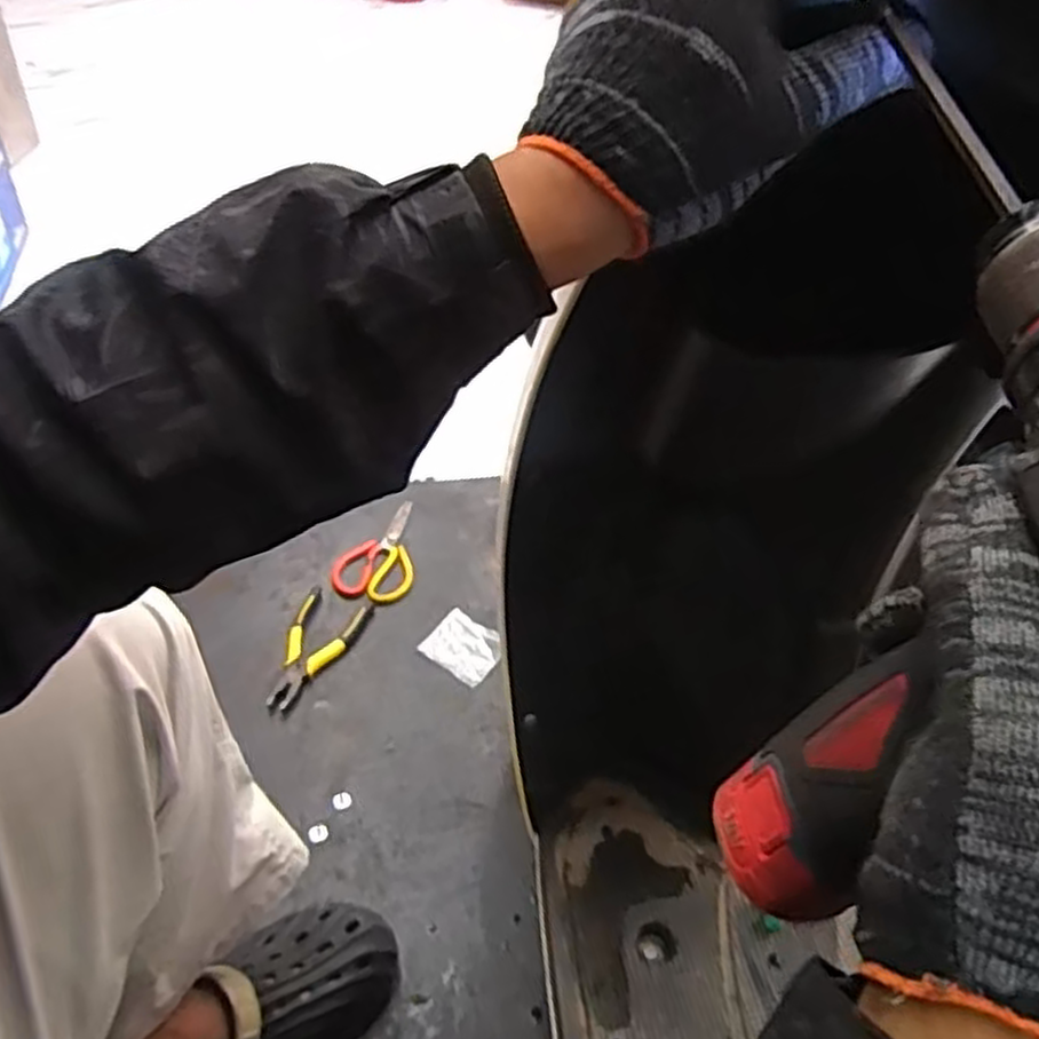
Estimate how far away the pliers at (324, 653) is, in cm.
113.0
